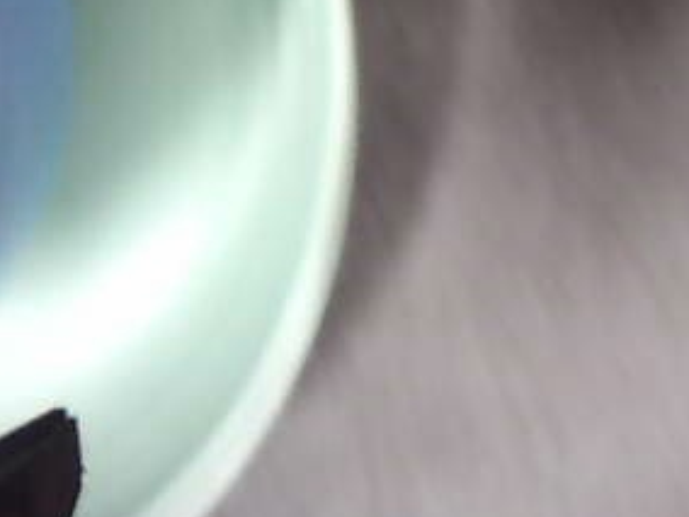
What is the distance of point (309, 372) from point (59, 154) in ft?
0.198

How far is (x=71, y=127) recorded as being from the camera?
20.5cm

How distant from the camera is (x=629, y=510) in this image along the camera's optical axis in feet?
0.619

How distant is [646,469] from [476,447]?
1.17 inches

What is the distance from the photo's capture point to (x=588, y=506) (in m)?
0.191

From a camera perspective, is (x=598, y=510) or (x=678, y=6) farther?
(x=598, y=510)

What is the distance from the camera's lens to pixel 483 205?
0.609 ft

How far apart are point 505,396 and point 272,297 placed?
0.044 m

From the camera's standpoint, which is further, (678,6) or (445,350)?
(445,350)

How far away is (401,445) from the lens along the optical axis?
19.9 centimetres

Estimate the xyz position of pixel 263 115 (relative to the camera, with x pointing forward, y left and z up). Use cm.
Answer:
(19.1, 1.4, 2.5)

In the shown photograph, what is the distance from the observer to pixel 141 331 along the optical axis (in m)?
0.207

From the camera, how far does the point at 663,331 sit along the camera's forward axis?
0.180m

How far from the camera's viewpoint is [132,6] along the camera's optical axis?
0.647ft

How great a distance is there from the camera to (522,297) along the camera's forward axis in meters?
0.187

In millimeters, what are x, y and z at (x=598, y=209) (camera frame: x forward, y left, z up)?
(180, -42, 8)

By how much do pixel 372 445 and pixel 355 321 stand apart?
2.3cm

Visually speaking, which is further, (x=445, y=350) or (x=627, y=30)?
(x=445, y=350)

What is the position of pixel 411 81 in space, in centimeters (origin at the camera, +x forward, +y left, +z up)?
(18.5, -1.1, 3.0)

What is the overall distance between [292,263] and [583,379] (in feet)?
0.176
